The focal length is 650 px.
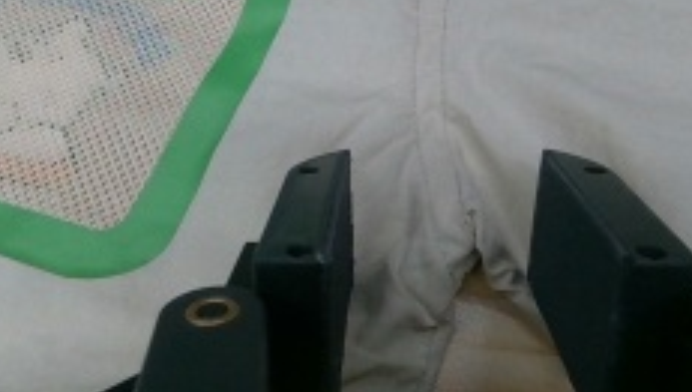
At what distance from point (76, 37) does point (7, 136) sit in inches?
1.02

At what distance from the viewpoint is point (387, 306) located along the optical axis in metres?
0.104

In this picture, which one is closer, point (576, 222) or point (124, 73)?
point (576, 222)

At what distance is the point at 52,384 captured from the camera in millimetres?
101

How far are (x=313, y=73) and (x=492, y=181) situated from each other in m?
0.046

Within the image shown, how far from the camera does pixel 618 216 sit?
0.071 metres

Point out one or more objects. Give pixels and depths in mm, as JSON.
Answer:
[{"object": "pocket", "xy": [28, 58], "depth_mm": 136}]

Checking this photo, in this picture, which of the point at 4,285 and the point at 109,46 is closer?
the point at 4,285

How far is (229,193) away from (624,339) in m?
0.073

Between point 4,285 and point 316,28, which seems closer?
point 4,285

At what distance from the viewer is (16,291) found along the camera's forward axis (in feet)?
0.359

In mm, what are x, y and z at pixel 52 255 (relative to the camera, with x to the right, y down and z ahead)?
(-49, 10, 112)

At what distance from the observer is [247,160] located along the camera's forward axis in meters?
0.120

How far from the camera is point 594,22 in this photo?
0.374ft

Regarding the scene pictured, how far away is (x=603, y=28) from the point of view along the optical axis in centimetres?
11.3

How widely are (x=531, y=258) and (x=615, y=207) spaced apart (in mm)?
24

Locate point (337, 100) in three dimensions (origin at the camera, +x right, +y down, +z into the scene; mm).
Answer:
(-2, -18, 125)

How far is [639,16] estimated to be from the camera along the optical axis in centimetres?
11.5
